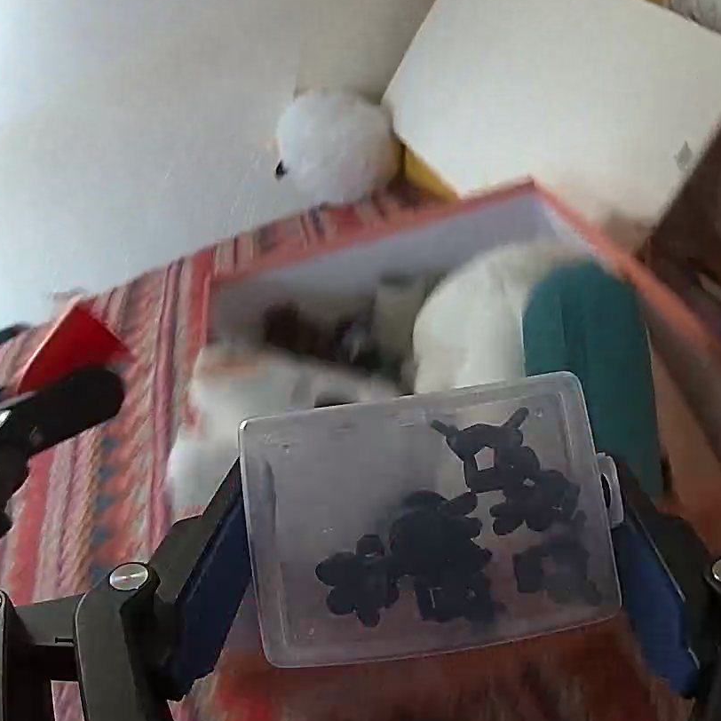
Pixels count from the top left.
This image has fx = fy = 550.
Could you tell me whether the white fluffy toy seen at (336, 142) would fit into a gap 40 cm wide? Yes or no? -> yes
